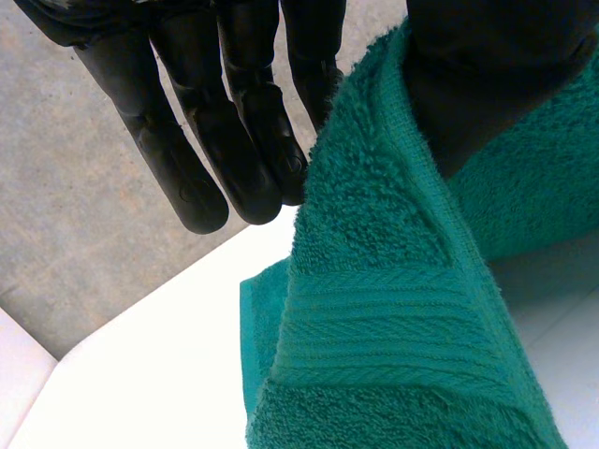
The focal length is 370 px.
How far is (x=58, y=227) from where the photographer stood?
0.593m

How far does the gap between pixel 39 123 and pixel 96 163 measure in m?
0.095

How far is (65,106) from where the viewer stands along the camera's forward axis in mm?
564

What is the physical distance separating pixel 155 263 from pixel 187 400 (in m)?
0.367

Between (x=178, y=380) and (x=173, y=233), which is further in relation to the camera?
(x=173, y=233)

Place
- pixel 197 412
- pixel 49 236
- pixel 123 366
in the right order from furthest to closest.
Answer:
pixel 49 236, pixel 123 366, pixel 197 412

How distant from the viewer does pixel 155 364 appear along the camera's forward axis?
0.418m

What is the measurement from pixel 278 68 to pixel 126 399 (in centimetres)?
55.5

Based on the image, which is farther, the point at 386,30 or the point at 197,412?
the point at 386,30

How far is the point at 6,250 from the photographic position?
0.576m

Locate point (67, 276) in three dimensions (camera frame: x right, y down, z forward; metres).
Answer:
(-0.390, 0.082, 0.611)

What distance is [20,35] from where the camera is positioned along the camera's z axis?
530 mm

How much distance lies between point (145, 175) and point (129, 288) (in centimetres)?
20.1

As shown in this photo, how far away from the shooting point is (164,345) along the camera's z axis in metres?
0.449

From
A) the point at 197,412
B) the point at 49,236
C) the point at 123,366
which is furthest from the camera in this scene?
the point at 49,236

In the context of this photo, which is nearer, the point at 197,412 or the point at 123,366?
the point at 197,412

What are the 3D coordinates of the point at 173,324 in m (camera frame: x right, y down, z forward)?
(-0.169, 0.129, 0.489)

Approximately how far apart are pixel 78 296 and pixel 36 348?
0.098 meters

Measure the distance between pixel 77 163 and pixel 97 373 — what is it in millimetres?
326

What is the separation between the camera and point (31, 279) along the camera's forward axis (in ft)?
1.951

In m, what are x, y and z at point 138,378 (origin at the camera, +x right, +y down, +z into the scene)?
(-0.182, 0.170, 0.411)

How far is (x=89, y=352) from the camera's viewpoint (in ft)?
1.846

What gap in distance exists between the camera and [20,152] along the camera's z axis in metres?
0.557
